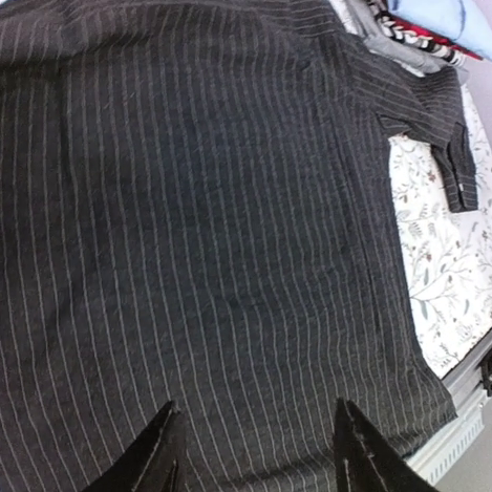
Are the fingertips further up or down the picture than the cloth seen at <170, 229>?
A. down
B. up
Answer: A.
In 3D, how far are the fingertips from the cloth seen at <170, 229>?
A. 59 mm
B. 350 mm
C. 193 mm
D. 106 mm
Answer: C.
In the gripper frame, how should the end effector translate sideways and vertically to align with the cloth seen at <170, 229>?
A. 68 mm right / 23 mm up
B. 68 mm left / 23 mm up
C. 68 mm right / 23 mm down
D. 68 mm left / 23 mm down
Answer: D.
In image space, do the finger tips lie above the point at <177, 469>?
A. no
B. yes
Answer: B.
